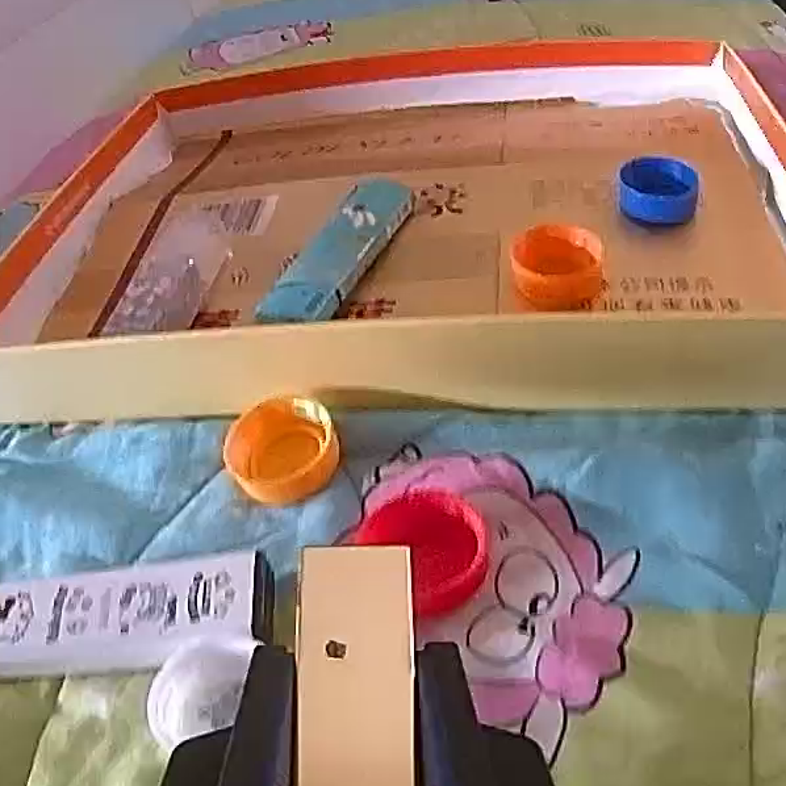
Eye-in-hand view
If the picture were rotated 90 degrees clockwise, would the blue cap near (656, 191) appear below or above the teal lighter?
Below

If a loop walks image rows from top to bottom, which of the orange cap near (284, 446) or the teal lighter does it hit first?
The teal lighter

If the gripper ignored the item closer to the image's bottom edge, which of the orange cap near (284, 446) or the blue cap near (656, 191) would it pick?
The blue cap

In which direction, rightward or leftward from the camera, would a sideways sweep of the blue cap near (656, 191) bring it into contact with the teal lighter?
Leftward

